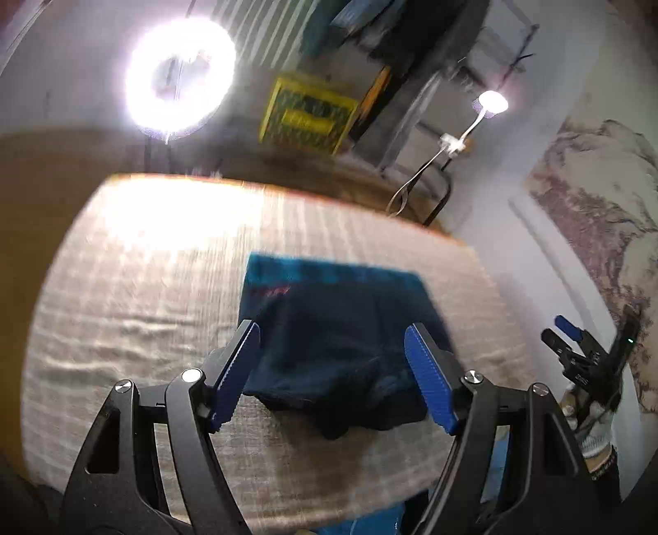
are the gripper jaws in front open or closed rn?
They're open, with a wide gap between the two blue pads.
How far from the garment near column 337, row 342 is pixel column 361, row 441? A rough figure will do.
roughly 15 cm
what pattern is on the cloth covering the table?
It has a faint checked pattern in pale beige tones.
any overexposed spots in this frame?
yes, the ring light at top left is blown out
